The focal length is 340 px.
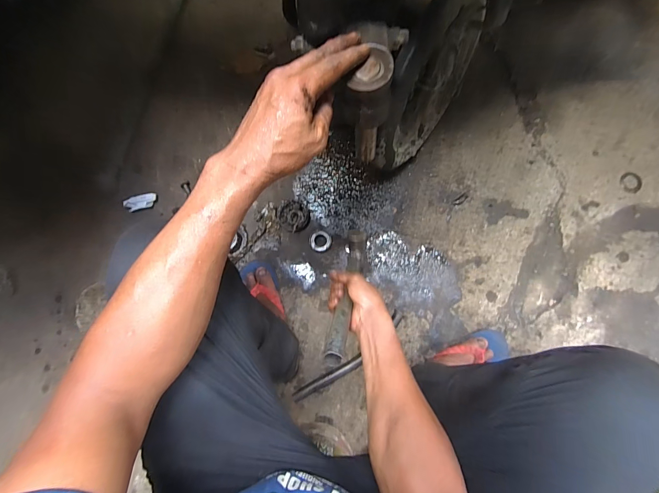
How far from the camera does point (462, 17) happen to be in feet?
1.74

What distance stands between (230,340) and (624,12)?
114.1 centimetres

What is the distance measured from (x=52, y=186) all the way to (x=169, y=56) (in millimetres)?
427

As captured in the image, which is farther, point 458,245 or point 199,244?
point 458,245

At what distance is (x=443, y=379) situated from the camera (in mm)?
581

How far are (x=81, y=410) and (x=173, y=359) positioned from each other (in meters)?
0.07

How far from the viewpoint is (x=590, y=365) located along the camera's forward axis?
34.1 centimetres

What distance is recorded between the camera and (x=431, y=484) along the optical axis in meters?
0.36

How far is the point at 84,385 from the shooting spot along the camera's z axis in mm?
267

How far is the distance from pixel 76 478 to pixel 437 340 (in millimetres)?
683

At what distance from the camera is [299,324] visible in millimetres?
780

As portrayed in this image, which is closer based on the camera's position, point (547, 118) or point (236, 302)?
point (236, 302)

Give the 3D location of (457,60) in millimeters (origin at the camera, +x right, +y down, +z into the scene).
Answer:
(262, -380, 698)

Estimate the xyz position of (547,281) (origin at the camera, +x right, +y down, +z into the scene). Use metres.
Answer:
(0.486, 0.078, 0.777)

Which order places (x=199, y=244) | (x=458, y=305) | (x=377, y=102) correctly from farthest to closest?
(x=458, y=305) → (x=377, y=102) → (x=199, y=244)

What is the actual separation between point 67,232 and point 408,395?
838mm

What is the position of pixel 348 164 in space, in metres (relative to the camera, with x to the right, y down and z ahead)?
(0.045, -0.198, 0.824)

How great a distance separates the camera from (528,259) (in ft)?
2.58

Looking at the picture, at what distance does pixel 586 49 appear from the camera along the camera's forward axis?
812 millimetres

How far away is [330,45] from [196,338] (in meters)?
0.30

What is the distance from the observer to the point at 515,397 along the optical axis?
0.38 m

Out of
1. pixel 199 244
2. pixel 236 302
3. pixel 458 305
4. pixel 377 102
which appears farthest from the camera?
pixel 458 305
